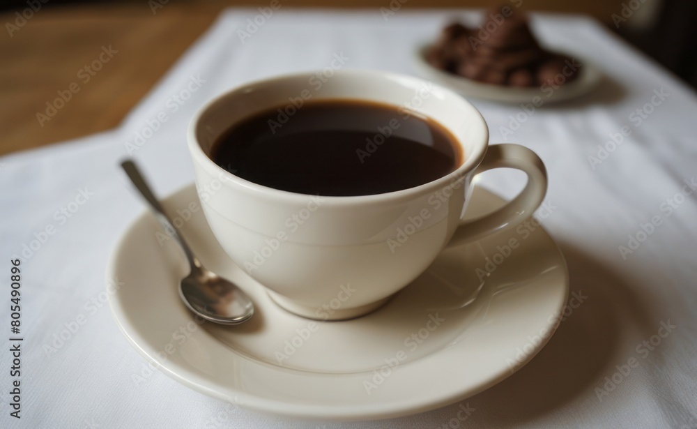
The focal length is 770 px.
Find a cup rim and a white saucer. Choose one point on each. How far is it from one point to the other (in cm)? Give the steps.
Cup rim: pixel (341, 199), depth ≈ 23.0 cm
White saucer: pixel (344, 349), depth ≈ 25.8 cm
Difference in the image plane ≈ 5.0 cm
Depth difference = 25.8 - 23.0 = 2.8 cm
Total distance = sqrt(difference in the image plane^2 + depth difference^2) = sqrt(5.0^2 + 2.8^2) = 5.7 cm
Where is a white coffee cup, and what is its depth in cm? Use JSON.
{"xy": [352, 227], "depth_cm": 23.5}
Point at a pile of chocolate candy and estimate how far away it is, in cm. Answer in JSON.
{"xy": [501, 54], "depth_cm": 45.5}
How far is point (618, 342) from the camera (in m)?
0.267
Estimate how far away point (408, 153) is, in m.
0.291
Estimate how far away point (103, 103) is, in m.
0.449
